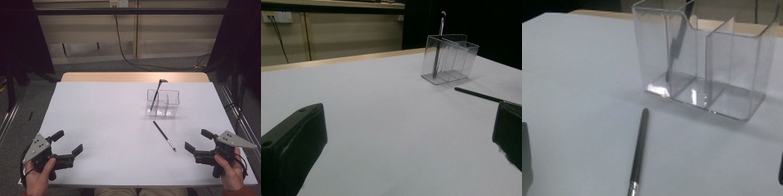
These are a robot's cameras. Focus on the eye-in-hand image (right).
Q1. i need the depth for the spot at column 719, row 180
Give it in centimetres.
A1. 21.5 cm.

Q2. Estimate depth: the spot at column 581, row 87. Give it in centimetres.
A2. 35.7 cm.

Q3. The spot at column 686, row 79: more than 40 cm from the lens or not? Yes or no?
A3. No.

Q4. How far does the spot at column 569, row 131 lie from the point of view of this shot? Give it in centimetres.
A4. 28.1 cm.

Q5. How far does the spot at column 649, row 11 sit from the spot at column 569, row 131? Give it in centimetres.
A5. 14.4 cm.

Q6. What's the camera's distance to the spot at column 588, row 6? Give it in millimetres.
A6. 1276 mm.

